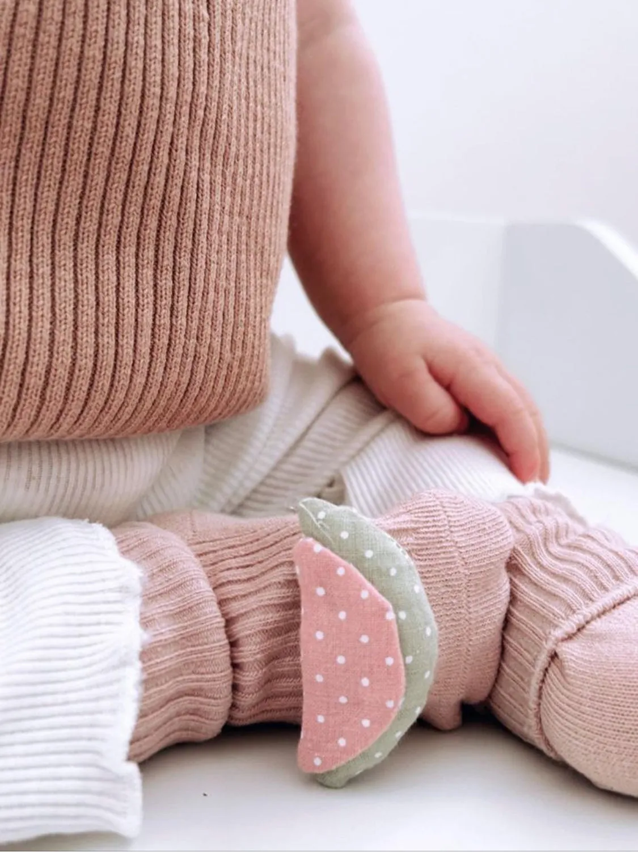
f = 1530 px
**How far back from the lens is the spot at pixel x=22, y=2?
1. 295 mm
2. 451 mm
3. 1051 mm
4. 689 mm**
2

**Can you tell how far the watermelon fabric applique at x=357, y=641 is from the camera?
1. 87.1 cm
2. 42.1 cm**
2

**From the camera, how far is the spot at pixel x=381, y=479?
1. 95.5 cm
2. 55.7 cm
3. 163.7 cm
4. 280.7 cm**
2

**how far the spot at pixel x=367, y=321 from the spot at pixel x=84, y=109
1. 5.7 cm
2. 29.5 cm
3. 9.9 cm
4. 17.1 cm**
4

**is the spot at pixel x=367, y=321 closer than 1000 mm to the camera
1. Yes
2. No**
1

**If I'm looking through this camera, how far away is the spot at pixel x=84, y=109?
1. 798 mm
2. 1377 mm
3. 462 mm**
3

